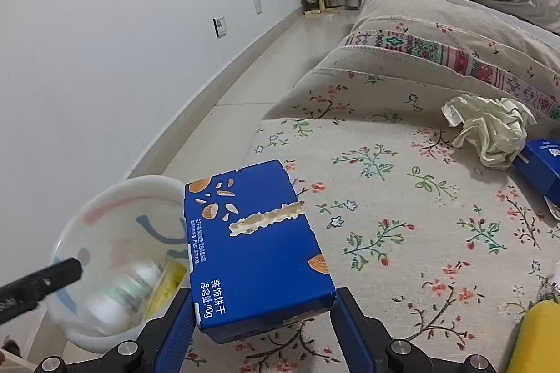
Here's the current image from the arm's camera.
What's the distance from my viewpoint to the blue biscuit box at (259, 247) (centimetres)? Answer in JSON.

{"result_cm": 12.3}

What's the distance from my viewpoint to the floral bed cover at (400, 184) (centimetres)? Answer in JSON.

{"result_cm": 19.8}

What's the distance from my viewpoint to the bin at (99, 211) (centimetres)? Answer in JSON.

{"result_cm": 28.5}

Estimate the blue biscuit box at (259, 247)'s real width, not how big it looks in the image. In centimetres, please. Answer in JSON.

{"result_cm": 5.6}

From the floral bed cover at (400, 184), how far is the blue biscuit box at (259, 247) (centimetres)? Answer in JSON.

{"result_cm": 13.6}

